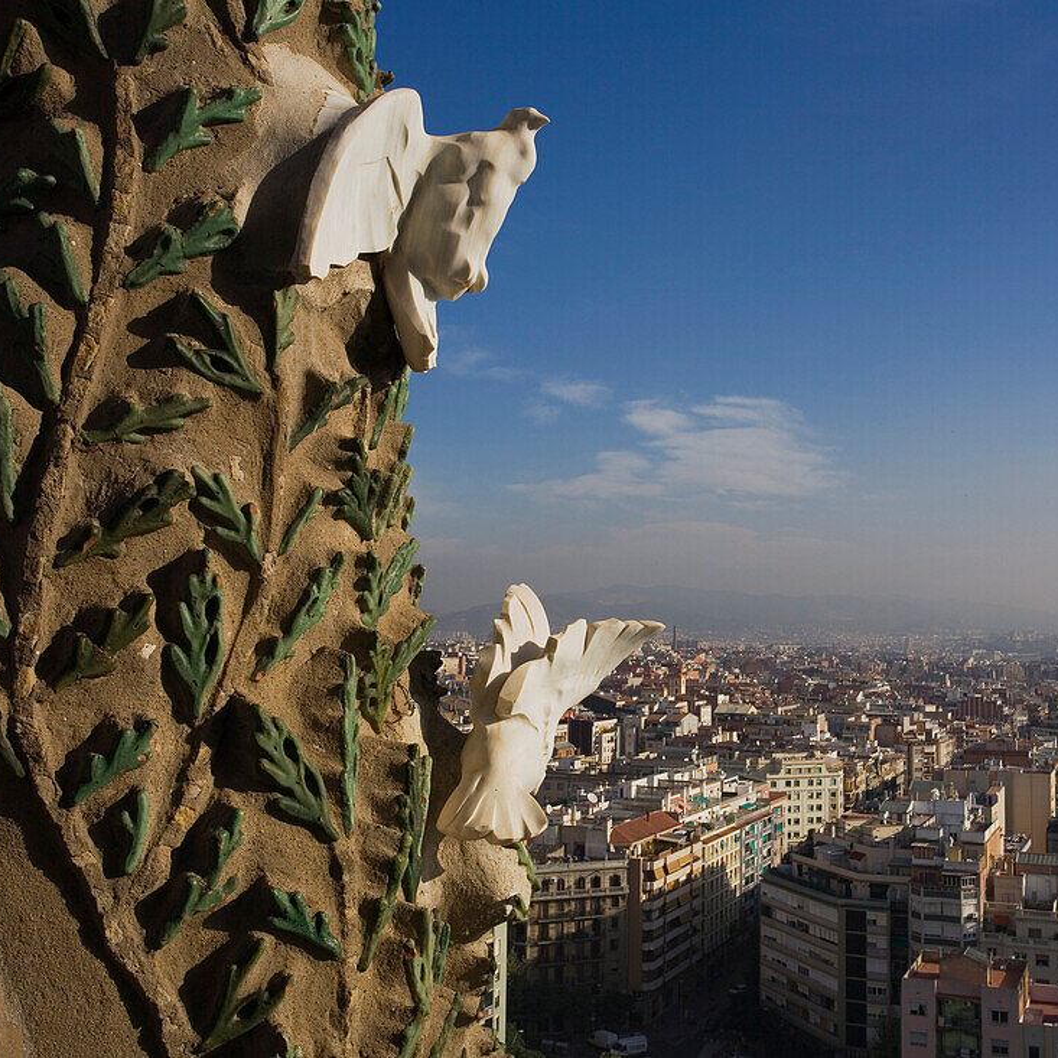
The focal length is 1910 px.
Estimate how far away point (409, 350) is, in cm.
535.4
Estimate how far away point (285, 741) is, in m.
4.78
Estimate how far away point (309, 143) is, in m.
5.01
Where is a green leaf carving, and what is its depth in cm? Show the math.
Position in the image: (350, 741)
Opposite edges: (348, 833), (351, 653)
Size in pixels = √((351 − 348)² + (833 − 653)²) = 180 px
Physical size ≈ 46.3 cm
Depth = focal length × physical size / size in pixels = 1910 × 46.3 / 180 = 491.3 cm
